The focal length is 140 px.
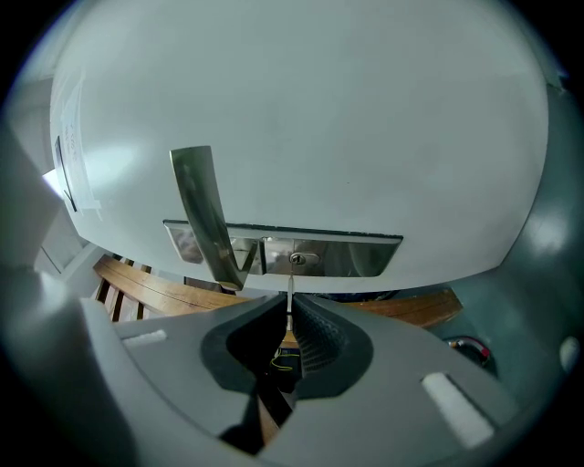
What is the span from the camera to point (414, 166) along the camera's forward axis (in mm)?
109

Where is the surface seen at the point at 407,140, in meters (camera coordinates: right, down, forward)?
(0.111, -0.088, 0.096)

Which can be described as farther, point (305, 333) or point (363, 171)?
point (363, 171)

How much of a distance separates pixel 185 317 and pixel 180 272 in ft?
0.76

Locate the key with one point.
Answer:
[290, 292]

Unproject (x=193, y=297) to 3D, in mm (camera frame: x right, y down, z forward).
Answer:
(-409, 275, 462)

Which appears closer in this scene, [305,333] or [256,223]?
[305,333]

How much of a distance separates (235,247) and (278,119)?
5.71 inches

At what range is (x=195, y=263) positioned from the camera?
0.627 feet

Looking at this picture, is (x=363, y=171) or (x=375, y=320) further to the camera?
(x=363, y=171)

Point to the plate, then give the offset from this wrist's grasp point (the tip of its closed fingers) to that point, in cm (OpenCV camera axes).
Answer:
[357, 255], offset (9.0, -2.0, 6.2)

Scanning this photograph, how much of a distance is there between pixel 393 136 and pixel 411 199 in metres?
0.07

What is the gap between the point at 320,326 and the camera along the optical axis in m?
0.07

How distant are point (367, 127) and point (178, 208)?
0.22 meters

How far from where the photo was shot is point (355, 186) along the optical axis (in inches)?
4.95

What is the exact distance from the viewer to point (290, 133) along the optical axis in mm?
102

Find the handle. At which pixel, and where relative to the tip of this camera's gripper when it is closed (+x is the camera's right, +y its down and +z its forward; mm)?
(205, 219), offset (-50, -61, -25)

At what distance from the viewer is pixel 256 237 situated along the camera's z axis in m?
0.16

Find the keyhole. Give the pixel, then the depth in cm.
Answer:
(298,259), 17.5 cm

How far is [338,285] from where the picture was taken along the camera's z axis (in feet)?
0.71

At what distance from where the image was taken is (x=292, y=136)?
0.340 ft
